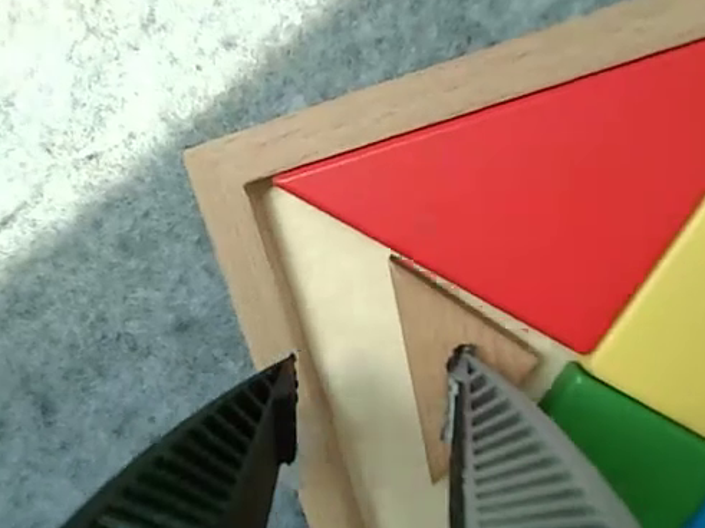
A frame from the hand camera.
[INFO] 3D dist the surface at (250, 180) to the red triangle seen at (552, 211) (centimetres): 5.3
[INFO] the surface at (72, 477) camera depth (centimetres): 14.0
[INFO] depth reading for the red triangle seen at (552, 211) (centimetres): 11.3
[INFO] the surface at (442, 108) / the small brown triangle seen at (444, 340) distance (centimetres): 4.3
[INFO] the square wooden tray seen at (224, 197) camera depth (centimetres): 12.0
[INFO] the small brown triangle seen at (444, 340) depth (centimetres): 12.5
